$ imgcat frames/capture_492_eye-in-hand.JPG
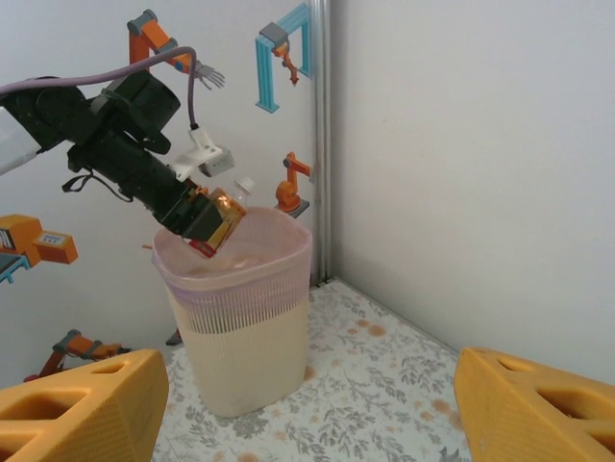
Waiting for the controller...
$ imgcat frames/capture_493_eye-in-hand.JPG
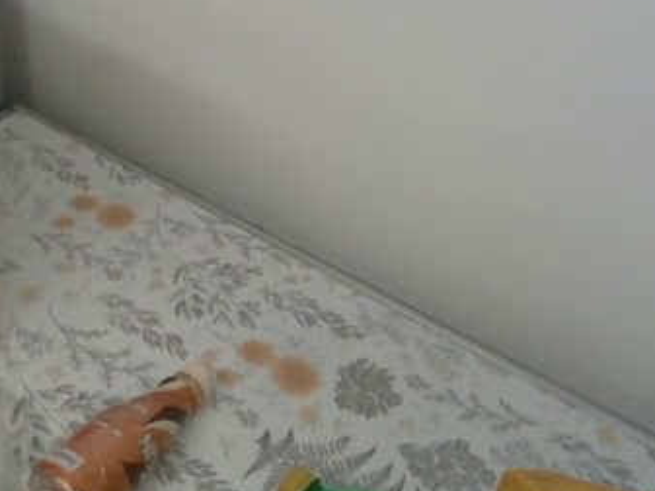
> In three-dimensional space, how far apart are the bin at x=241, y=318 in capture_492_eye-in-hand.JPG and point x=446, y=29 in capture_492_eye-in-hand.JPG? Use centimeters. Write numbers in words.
sixty-one centimetres
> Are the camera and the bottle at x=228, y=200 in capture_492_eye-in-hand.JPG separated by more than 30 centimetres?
yes
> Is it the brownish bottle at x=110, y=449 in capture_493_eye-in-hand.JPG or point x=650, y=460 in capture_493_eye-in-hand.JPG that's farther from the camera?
point x=650, y=460 in capture_493_eye-in-hand.JPG
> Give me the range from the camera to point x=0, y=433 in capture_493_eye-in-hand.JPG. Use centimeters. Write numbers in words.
fifty-five centimetres
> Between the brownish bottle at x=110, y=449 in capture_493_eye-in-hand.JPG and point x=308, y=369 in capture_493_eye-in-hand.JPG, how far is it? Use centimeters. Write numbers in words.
twenty-one centimetres
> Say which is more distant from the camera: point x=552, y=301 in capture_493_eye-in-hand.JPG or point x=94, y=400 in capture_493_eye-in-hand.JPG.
point x=552, y=301 in capture_493_eye-in-hand.JPG
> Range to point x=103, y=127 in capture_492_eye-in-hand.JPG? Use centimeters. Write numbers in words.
forty-one centimetres
